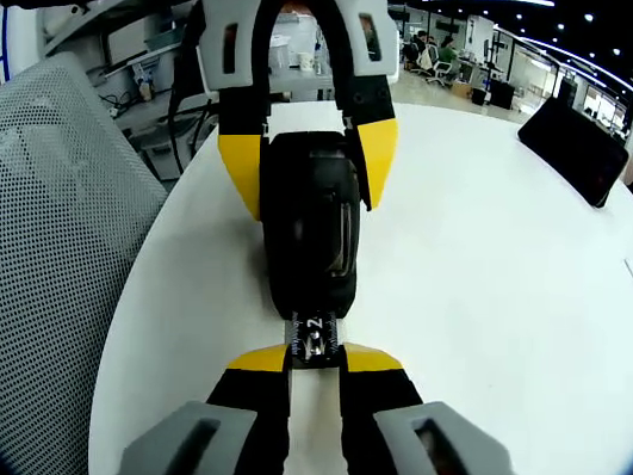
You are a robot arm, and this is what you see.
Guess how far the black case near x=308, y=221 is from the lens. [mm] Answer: Roughly 106 millimeters from the viewpoint.
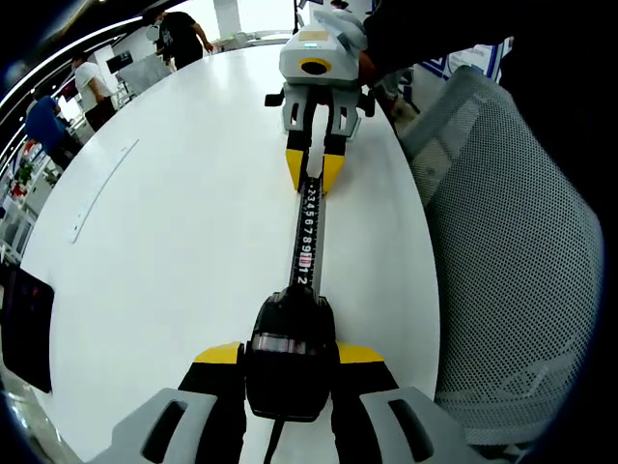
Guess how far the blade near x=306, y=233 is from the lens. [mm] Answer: Roughly 206 millimeters from the viewpoint.
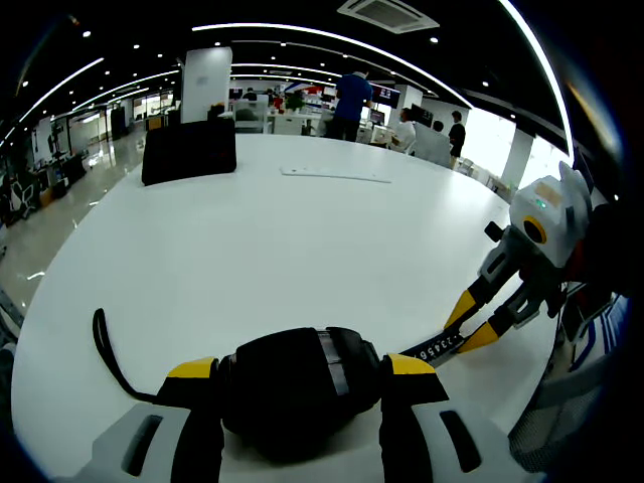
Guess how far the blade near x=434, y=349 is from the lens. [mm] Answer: Roughly 164 millimeters from the viewpoint.
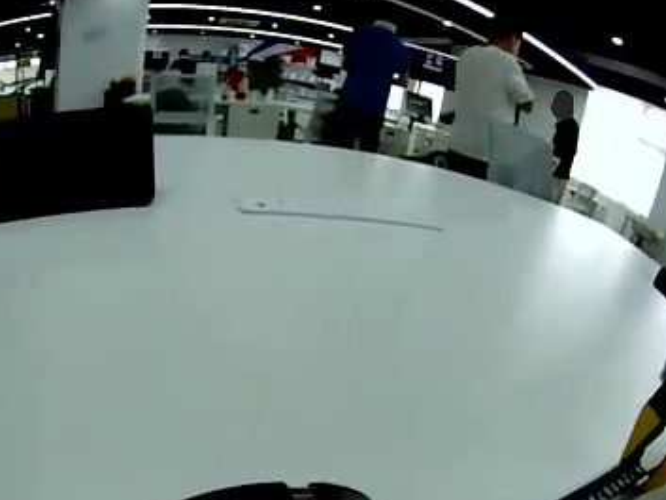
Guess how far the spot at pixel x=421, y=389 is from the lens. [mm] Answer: Roughly 242 millimeters from the viewpoint.
